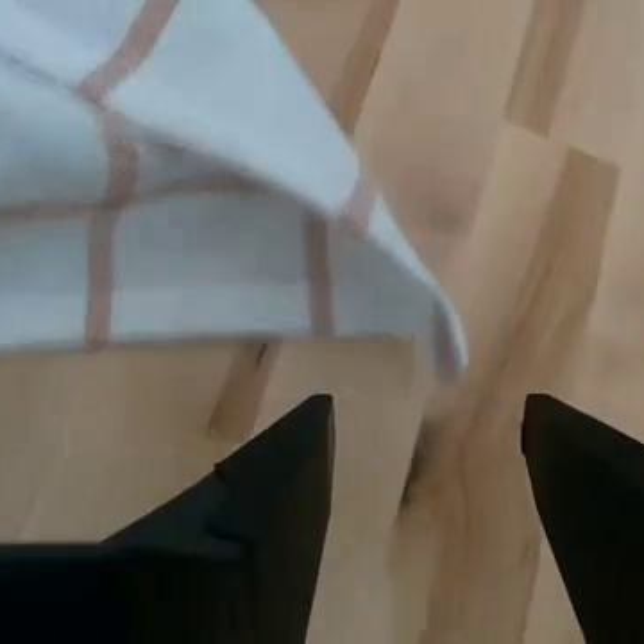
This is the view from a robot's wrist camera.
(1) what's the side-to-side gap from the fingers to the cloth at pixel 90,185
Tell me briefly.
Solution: Looks like 3.1 inches to the left.
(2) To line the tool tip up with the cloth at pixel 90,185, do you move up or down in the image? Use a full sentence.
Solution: Shift up, then it points at the cloth at pixel 90,185.
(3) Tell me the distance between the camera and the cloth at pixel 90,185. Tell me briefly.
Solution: 5.4 inches, roughly.
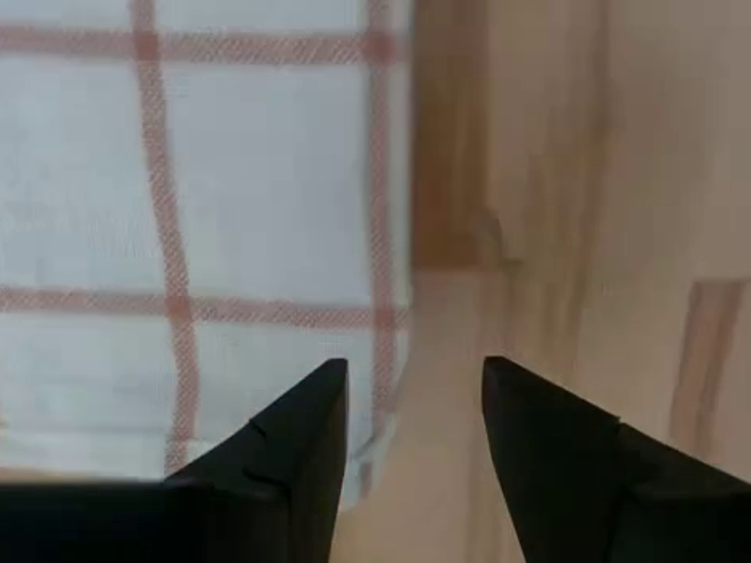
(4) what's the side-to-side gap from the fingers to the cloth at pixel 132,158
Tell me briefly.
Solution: Looks like 2.9 inches to the left.
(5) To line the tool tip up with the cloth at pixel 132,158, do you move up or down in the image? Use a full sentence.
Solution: Shift up, then it points at the cloth at pixel 132,158.
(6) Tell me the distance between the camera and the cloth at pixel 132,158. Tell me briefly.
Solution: 5.4 inches, roughly.
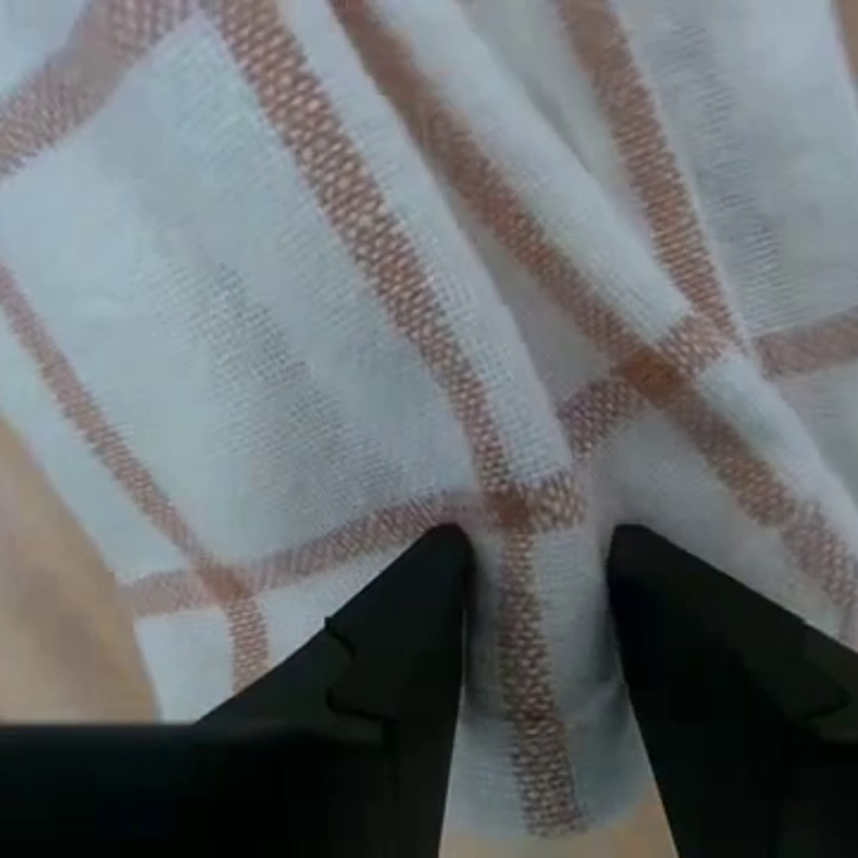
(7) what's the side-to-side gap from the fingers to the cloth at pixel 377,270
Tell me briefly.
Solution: Looks like 0.9 inches to the left.
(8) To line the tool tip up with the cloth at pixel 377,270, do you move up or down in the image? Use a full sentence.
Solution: Shift up, then it points at the cloth at pixel 377,270.
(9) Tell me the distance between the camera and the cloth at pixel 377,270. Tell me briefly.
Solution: 3.8 inches, roughly.
